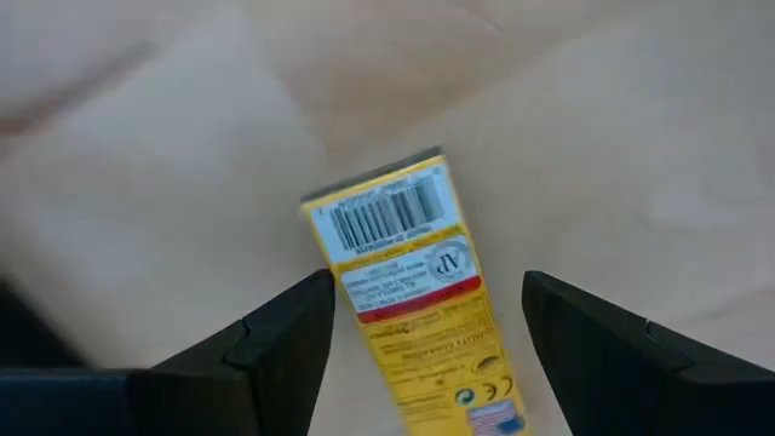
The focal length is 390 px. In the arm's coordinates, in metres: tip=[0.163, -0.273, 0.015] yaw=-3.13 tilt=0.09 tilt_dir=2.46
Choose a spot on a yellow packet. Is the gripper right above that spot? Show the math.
Yellow packet: at (406, 279)
Spot straight below the gripper: (426, 289)
Error right in the image ≈ -0.006 m
Error up in the image ≈ 0.010 m
Image right, in the arm's axes = (cos(yaw), sin(yaw)) = (cos(-3.13), sin(-3.13)) = (-1.000, -0.012)
Image up, in the arm's axes = (-sin(yaw), cos(yaw)) = (0.012, -1.000)
Move = error right * image right + error up * image up = -0.006 * (-1.000, -0.012) + 0.010 * (0.012, -1.000) = (0.006, -0.010) m
New position = tip + move = (0.163, -0.273) + (0.006, -0.010) = (0.169, -0.283) m
Distance to move = sqrt(0.006^2 + (-0.010)^2) = 0.012 m
Lined up (within 0.02 m)? 0.012 < 0.02, so yes
